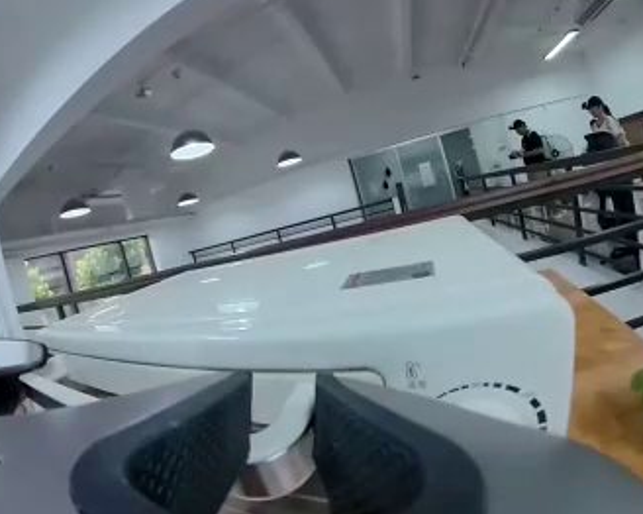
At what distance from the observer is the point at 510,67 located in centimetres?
440.6

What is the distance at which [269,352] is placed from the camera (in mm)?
132

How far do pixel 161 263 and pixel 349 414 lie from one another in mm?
6582

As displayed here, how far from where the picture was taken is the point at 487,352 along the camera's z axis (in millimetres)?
101

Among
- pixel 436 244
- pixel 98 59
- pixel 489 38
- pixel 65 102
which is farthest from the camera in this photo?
pixel 489 38

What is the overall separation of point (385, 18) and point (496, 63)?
8.615 ft

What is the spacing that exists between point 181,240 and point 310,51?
14.526 feet

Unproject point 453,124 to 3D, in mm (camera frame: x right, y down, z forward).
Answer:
(2539, -2433, 5073)

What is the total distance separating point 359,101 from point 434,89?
1.452m

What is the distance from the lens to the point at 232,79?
388.3cm

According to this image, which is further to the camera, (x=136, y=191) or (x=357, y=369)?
(x=136, y=191)

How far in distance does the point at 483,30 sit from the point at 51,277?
28.760ft

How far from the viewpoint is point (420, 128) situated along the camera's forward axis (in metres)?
5.281

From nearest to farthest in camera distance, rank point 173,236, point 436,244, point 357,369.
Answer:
point 357,369 → point 436,244 → point 173,236

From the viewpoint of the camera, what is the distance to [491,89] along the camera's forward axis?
4.663 m

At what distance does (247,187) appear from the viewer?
581.6 centimetres

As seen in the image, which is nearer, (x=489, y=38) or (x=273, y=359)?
(x=273, y=359)

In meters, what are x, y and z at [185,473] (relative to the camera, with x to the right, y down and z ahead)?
(-0.037, 0.063, 0.070)

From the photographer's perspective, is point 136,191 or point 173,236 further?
point 173,236

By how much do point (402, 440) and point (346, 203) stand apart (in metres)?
5.904

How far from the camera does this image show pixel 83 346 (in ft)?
0.642

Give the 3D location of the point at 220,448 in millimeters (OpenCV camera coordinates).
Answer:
(-31, 63, 84)

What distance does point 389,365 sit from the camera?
0.114 meters
